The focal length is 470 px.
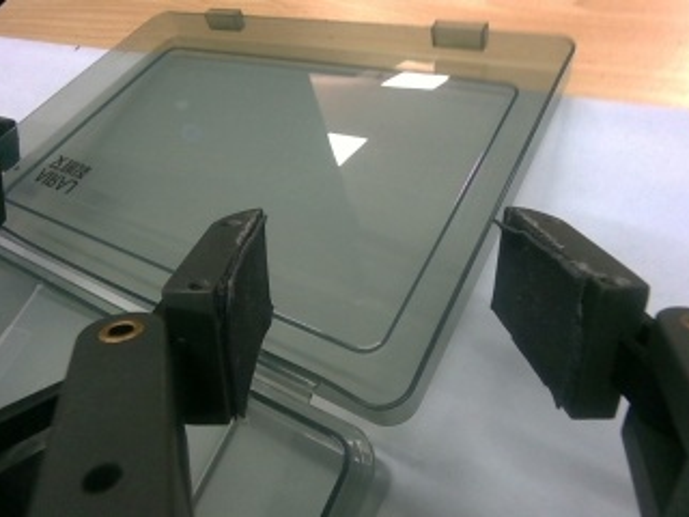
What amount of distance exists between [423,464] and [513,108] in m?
0.118

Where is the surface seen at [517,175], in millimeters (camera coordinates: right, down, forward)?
(53, -25, 143)

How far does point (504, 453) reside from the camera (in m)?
0.113

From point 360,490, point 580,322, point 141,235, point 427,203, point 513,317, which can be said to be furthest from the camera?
point 141,235

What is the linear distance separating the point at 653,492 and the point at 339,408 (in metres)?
0.082

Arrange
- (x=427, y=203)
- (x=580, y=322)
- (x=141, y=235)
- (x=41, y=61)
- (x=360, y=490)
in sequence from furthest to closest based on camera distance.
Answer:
(x=41, y=61), (x=141, y=235), (x=427, y=203), (x=360, y=490), (x=580, y=322)

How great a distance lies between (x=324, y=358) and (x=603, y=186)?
0.096 m

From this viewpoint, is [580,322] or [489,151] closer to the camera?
[580,322]

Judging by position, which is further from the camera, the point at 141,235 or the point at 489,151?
the point at 141,235

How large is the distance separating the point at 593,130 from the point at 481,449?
103mm

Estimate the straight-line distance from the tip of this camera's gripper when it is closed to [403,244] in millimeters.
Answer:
38

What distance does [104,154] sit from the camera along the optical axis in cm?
21.4

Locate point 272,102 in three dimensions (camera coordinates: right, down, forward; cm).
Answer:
(-3.1, -6.7, 20.1)

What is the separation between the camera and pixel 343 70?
0.197 m

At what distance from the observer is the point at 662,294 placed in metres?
0.118

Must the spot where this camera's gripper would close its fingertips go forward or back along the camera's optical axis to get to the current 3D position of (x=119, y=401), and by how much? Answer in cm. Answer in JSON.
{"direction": "back", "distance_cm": 5.4}

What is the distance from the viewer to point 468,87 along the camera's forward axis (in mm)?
171

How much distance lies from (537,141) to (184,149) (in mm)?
141

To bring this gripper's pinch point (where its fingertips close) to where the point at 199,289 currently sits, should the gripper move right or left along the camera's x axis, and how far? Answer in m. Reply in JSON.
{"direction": "left", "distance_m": 0.033}

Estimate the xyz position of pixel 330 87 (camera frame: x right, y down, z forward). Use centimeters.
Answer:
(-0.6, -7.1, 19.4)

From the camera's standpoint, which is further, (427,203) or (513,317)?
(427,203)

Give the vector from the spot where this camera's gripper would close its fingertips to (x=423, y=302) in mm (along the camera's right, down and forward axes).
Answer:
(12, 6, 23)

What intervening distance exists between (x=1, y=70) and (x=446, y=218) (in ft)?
1.003

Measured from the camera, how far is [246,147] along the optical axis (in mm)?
192

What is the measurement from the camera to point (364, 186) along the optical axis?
16.3 cm

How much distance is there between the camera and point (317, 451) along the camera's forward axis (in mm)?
125

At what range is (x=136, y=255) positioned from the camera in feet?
0.579
